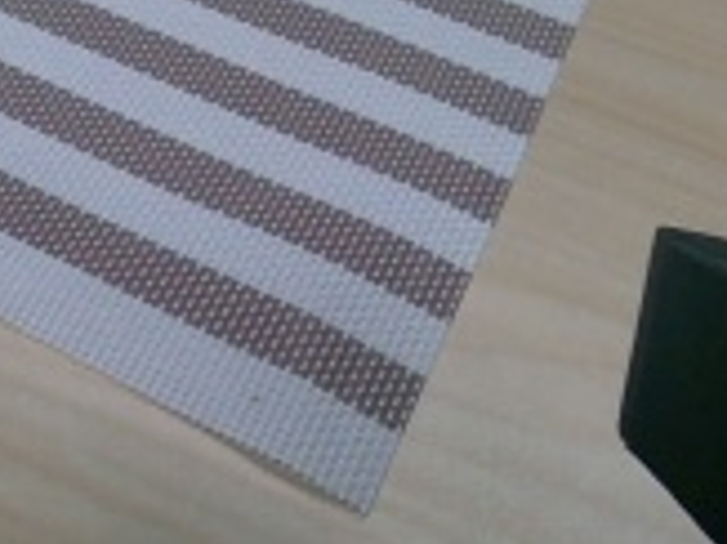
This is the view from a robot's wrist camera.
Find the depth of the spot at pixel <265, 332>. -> 0.170m
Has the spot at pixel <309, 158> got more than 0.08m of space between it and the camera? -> yes
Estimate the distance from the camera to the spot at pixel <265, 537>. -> 0.154m
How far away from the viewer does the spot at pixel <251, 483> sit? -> 0.157m
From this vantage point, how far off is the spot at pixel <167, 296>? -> 0.169m
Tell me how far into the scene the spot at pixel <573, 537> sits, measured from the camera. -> 0.166m
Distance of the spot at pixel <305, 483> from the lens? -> 0.159m
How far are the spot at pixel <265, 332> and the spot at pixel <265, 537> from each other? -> 0.035m
